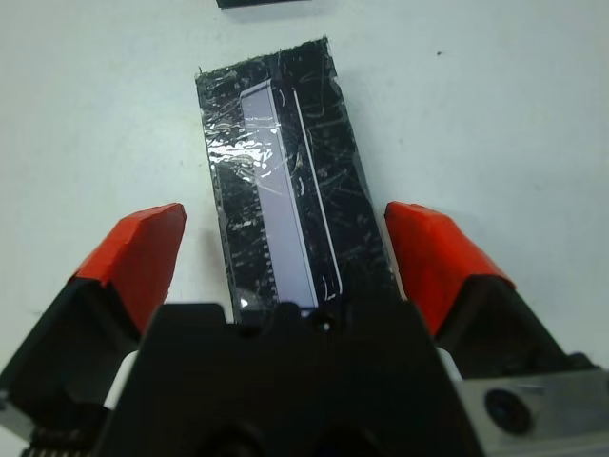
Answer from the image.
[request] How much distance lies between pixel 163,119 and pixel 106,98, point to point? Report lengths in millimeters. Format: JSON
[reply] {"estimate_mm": 40}
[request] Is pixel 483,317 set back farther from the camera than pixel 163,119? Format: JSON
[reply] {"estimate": false}
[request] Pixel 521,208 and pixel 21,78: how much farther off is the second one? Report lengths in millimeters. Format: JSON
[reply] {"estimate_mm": 48}
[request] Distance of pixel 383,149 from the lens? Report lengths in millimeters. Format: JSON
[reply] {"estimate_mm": 147}
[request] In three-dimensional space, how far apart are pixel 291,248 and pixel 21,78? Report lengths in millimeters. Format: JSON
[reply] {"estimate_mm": 219}
